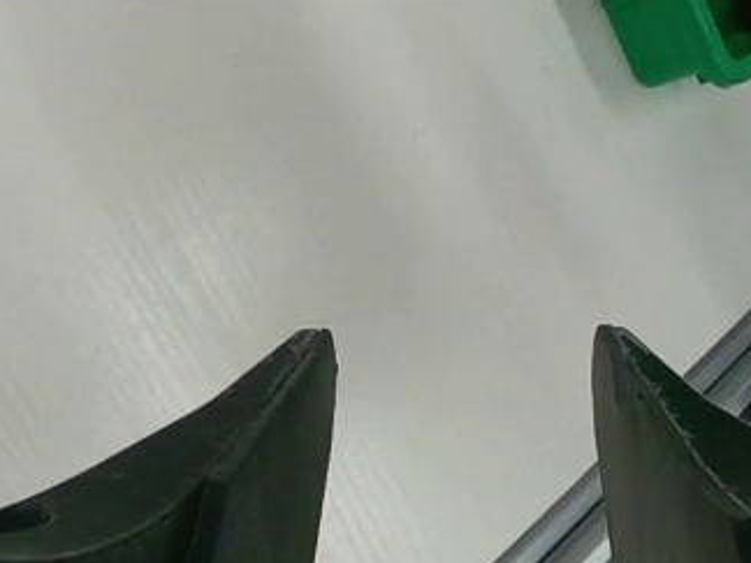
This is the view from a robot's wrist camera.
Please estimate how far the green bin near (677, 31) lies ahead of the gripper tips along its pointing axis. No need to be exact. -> 0.28 m
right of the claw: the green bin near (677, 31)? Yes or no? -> Yes
